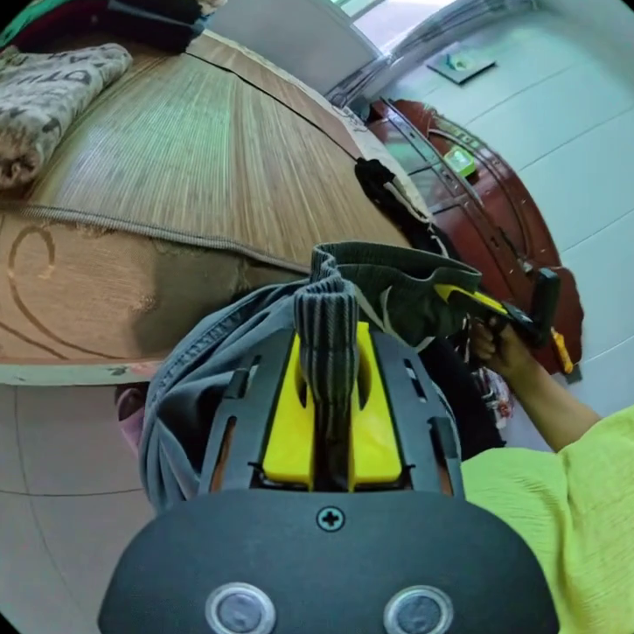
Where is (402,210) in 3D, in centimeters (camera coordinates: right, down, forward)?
(32.4, -41.3, 86.2)

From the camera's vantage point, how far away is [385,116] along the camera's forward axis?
171.0 centimetres

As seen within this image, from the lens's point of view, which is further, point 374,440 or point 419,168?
point 419,168

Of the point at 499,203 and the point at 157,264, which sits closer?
the point at 157,264

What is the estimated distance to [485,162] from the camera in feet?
4.160

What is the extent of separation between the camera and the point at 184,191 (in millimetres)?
244

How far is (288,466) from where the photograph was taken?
61 millimetres

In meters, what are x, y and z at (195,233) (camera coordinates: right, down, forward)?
(-0.125, -0.086, 0.229)

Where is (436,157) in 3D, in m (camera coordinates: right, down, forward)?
(0.815, -1.120, 1.386)

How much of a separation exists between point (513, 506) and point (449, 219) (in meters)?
1.481

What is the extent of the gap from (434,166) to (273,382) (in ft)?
6.083

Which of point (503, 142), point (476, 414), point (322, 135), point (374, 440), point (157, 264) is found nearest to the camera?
point (374, 440)

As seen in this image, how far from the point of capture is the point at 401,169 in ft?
4.795

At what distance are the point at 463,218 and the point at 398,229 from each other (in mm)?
704

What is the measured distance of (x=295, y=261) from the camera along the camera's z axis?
32.0cm

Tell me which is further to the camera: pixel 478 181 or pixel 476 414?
pixel 478 181

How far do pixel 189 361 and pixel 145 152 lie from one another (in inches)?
10.49

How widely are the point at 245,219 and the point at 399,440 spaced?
0.298 metres

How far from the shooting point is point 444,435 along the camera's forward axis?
0.215 ft

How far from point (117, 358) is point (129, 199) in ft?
0.593

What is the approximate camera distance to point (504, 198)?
1.187m

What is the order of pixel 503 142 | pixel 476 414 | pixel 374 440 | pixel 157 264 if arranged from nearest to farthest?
pixel 374 440 → pixel 157 264 → pixel 476 414 → pixel 503 142

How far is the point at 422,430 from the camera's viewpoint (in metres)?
0.068
